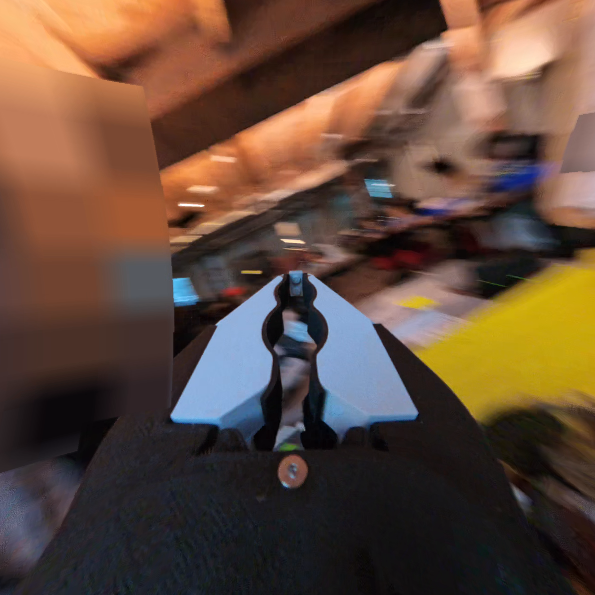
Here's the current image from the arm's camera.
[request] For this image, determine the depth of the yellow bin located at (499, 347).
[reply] Roughly 25.2cm.
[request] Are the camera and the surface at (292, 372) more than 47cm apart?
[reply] Nope.
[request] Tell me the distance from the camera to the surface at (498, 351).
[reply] Roughly 25.2cm.
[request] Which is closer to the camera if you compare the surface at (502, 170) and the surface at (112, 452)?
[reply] The surface at (112, 452).
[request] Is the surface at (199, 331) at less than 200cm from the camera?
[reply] Nope.
